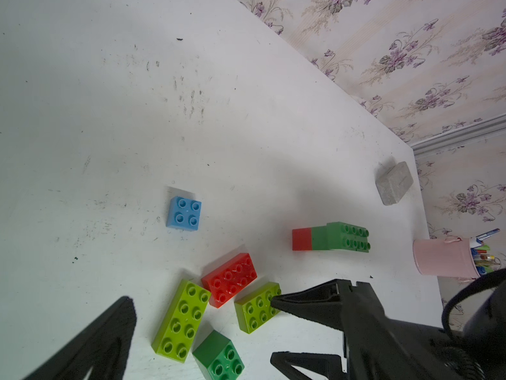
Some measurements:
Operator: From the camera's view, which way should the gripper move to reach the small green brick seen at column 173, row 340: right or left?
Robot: left
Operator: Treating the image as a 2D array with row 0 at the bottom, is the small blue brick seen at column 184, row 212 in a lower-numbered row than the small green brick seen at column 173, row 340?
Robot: no
